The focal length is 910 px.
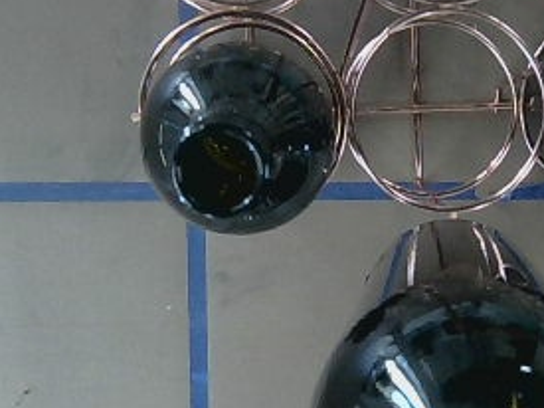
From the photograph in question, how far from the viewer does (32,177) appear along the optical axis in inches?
20.16

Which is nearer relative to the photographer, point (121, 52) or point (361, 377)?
point (361, 377)

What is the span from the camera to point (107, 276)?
0.52 meters

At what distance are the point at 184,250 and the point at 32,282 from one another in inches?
3.25

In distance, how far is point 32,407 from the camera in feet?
1.73

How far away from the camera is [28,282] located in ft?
1.70

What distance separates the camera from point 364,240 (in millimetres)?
509

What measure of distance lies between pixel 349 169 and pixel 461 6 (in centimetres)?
10.7

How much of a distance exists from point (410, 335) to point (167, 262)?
1.095 ft

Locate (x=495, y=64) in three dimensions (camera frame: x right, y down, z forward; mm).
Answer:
(122, -77, 494)

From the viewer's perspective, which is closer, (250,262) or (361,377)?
(361,377)

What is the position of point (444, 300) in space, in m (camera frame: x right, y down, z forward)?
(0.038, 0.021, 0.199)

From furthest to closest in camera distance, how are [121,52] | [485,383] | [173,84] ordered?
[121,52] → [173,84] → [485,383]

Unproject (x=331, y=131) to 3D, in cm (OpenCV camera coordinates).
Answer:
(2.2, -2.7, 34.5)

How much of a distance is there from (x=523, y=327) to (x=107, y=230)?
356 millimetres

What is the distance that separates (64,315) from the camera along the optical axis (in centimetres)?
52.1

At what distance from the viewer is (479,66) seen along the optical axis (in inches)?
19.45

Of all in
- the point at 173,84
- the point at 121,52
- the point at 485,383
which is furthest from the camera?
the point at 121,52

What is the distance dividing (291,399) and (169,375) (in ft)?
0.23

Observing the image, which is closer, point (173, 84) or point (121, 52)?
point (173, 84)

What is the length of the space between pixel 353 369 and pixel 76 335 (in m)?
0.35

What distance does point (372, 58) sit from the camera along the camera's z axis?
0.49 metres

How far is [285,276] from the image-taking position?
1.685 feet
